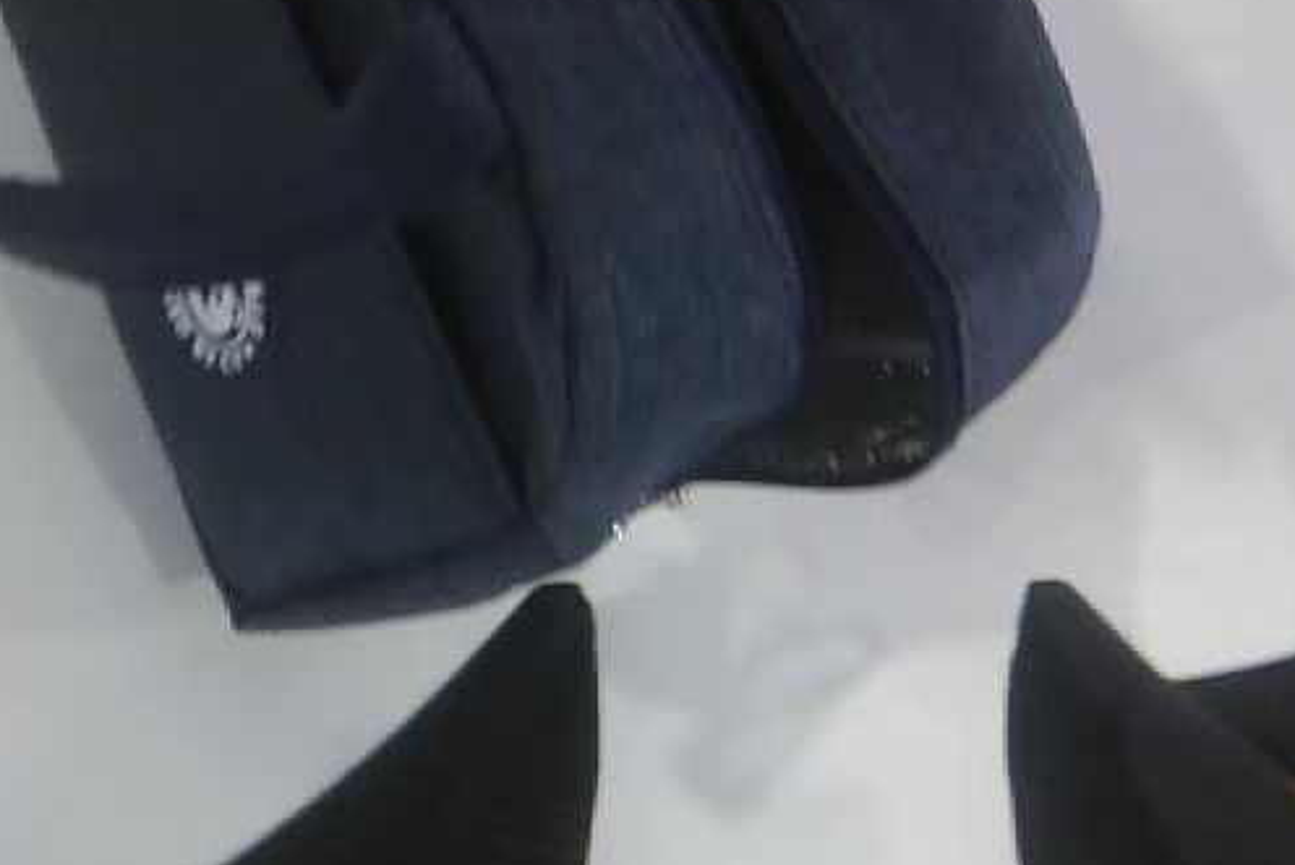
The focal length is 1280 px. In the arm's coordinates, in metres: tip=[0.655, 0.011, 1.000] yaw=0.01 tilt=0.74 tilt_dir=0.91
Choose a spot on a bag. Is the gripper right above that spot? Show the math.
Bag: pixel (565, 137)
Going straight down, the gripper lands at: (333, 632)
Gap right in the image ≈ -0.006 m, after correcting for the viewing angle (in raw pixels, the point is right of the landing spot)
Gap up in the image ≈ 0.073 m
Image right, in the arm's axes = (cos(yaw), sin(yaw)) = (cos(0.01), sin(0.01)) = (1.000, 0.010)
Image up, in the arm's axes = (-sin(yaw), cos(yaw)) = (-0.010, 1.000)
Move = gap right × image right + gap up × image up = -0.006 × (1.000, 0.010) + 0.073 × (-0.010, 1.000) = (-0.007, 0.073) m
New position = tip + move = (0.655, 0.011) + (-0.007, 0.073) = (0.648, 0.084) m
Length of the move = √((-0.007)² + 0.073²) = 0.073 m
Lined up (within 0.02 m)? 0.073 ≥ 0.02, so no
